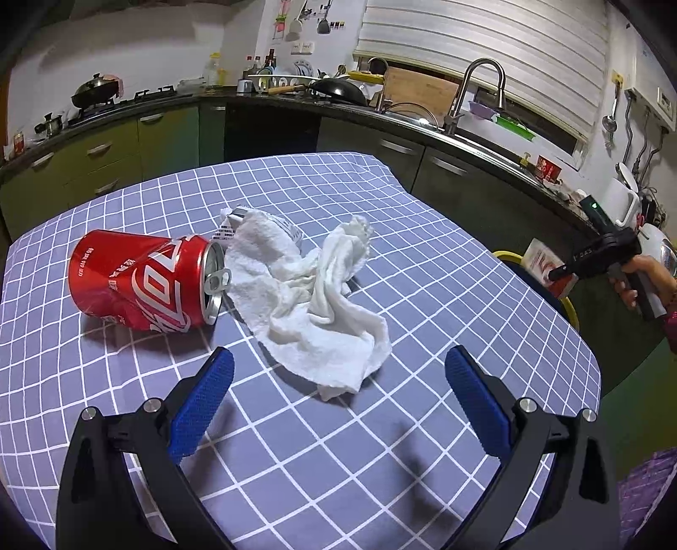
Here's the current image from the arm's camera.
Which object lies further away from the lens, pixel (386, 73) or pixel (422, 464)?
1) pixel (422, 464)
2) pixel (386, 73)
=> 2
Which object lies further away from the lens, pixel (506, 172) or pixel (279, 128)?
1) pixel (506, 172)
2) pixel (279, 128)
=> 2
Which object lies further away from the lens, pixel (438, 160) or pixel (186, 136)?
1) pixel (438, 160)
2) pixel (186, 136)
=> 2
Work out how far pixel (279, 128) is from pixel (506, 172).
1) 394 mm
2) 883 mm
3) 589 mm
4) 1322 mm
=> 2
